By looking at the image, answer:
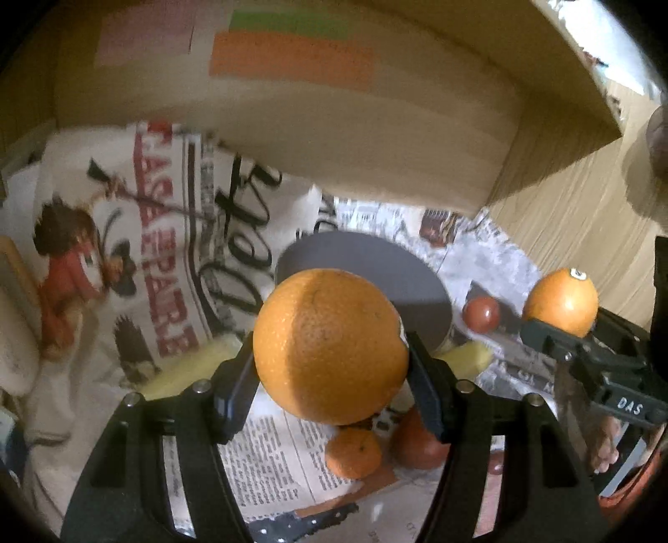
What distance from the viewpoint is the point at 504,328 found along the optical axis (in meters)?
0.280

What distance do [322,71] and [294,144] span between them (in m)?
0.108

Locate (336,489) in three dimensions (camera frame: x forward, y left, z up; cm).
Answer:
(12.4, -0.2, -14.7)

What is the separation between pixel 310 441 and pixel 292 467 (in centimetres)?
2.5

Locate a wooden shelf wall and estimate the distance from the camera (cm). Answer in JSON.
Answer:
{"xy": [334, 138], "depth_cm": 31.9}

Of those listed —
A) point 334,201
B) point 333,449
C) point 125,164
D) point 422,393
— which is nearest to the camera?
point 422,393

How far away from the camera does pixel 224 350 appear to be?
0.638 feet

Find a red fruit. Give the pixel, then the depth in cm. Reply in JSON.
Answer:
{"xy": [417, 442], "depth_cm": 13.2}

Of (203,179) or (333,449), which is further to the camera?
(203,179)

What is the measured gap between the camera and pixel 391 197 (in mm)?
406

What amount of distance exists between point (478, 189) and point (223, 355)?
0.501 metres

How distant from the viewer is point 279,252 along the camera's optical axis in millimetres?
303

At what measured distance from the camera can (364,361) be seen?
0.270 feet

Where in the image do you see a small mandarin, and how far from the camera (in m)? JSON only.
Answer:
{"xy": [353, 452], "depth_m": 0.125}

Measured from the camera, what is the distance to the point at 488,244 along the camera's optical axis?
0.445m

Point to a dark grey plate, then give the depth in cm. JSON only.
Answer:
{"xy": [375, 267], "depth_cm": 31.2}

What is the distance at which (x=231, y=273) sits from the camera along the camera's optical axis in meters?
0.259

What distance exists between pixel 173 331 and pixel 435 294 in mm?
278

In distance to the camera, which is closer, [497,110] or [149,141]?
[149,141]

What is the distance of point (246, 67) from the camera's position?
0.727 feet

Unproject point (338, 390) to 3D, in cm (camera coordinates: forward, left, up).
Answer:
(7.8, -0.2, -4.0)
